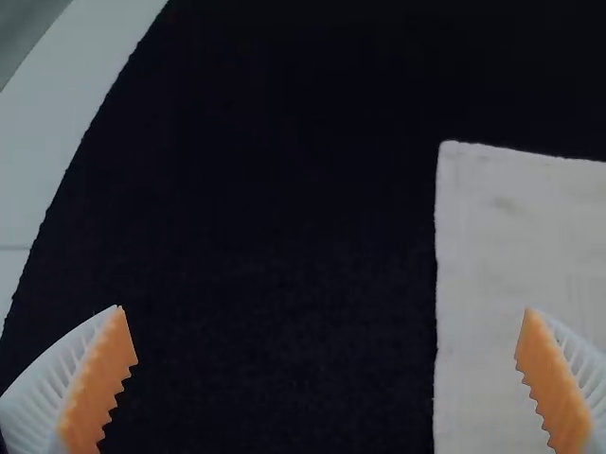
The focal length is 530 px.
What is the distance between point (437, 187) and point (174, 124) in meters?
0.21

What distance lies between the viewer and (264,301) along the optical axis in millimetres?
292

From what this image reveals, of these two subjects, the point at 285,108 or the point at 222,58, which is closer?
the point at 285,108

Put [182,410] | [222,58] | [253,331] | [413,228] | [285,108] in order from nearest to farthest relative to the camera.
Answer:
[182,410] < [253,331] < [413,228] < [285,108] < [222,58]

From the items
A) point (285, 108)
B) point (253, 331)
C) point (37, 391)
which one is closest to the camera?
point (37, 391)

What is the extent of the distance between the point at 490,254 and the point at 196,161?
211 mm

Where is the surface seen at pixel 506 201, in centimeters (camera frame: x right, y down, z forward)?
(11.4, -2.2, 32.1)

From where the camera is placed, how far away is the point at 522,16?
46.1cm

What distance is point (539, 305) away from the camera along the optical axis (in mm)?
277

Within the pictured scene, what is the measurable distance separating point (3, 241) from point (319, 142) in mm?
269

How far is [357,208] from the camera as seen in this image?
326mm

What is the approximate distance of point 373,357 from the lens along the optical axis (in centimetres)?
26.8

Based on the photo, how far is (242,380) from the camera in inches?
10.40

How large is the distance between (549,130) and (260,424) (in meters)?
0.29

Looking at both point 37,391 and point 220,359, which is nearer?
point 37,391

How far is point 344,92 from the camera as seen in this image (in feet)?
1.29

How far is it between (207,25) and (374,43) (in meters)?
0.17

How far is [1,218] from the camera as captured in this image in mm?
357

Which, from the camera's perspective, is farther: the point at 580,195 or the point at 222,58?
the point at 222,58

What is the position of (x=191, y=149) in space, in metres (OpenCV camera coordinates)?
(-0.102, -0.064, 0.369)

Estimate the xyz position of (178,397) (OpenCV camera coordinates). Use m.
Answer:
(-0.082, 0.087, 0.259)

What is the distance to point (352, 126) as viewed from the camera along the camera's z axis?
370 mm

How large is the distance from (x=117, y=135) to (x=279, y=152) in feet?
0.47
